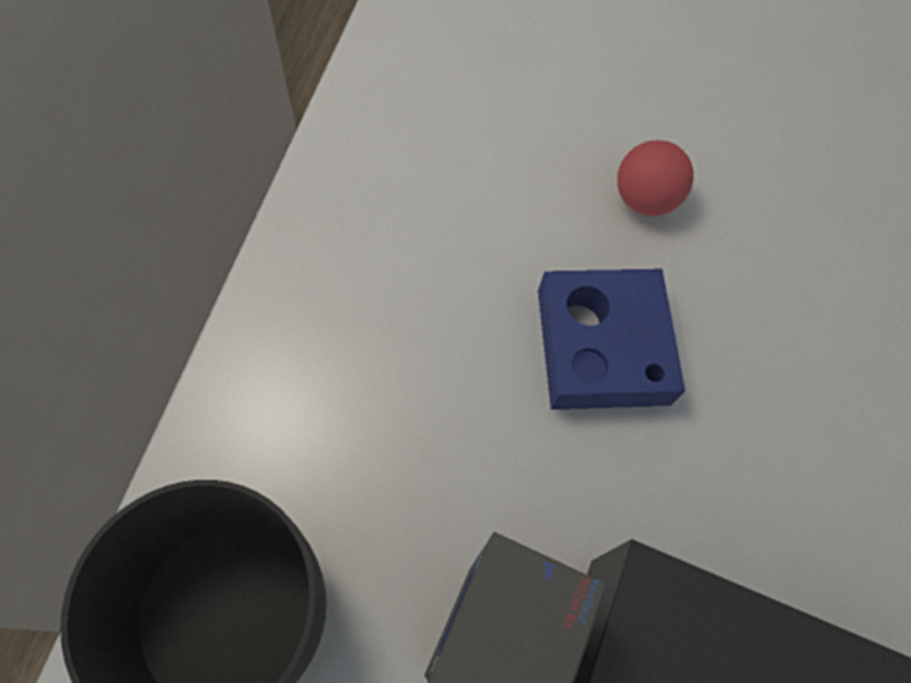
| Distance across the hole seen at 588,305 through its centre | 2 centimetres |
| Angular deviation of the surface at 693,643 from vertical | 90° |
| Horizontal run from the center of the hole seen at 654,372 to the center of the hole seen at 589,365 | 3 centimetres |
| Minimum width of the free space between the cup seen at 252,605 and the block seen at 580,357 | 14 centimetres |
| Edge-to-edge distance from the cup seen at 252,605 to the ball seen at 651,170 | 25 centimetres |
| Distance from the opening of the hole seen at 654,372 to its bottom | 2 centimetres |
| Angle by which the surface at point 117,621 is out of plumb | 4° |
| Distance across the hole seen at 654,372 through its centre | 1 centimetre |
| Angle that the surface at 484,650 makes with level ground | 0° |
